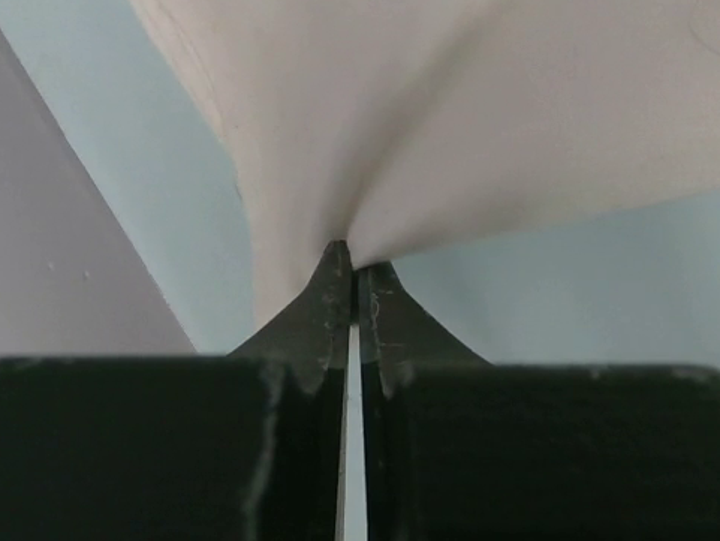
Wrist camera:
The gripper needs to line up with the cloth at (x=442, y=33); what side-to-side move does that take? In cm, please. Looks like 2.3 cm to the right.
Determine if the end effector, advanced 7 cm along its pointing direction, would still be short of the cloth. no
